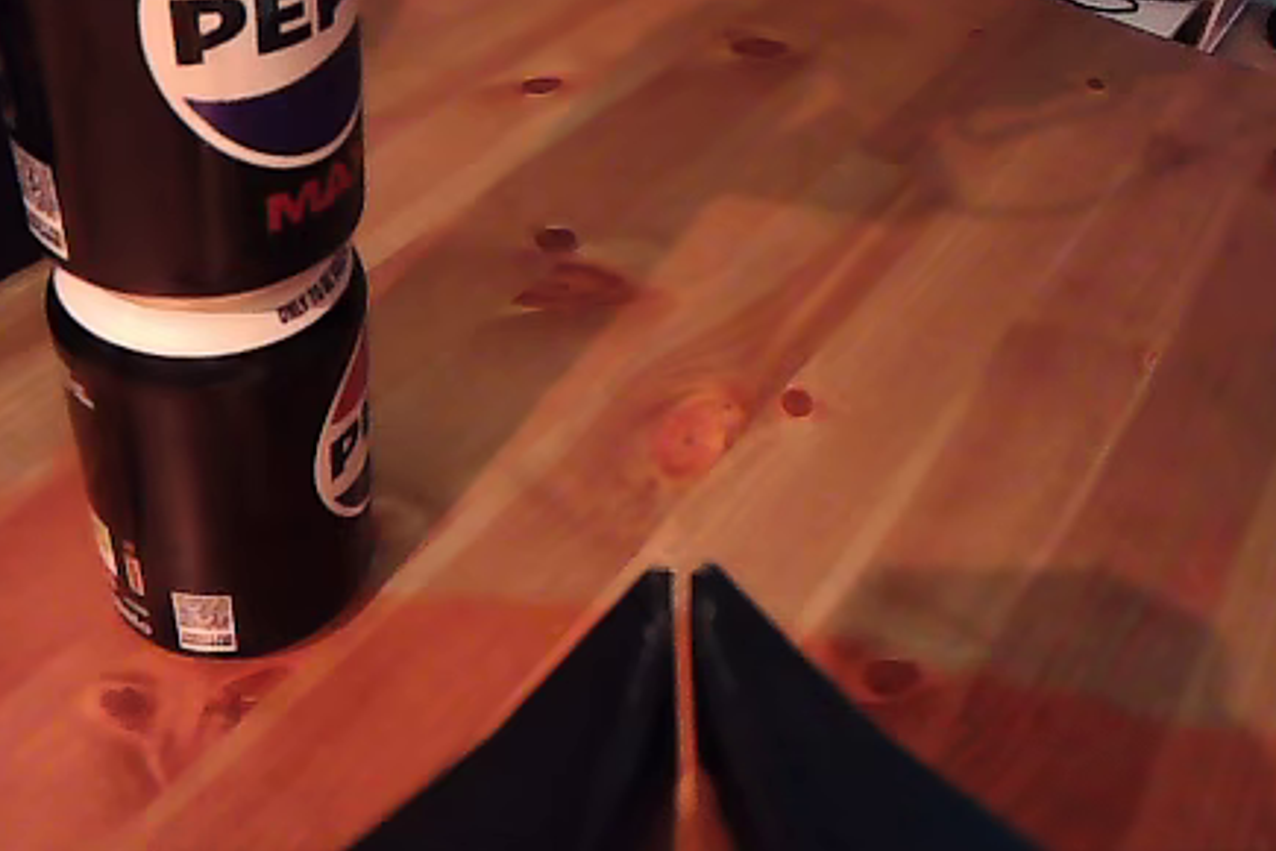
Can I get the width of the bottom can? [millimetres] -> In reality, the bottom can is 60 mm wide.
How far into the scene is the bottom can, counting from the camera? [millimetres] -> The z-distance from the camera to the bottom can is 270 mm.
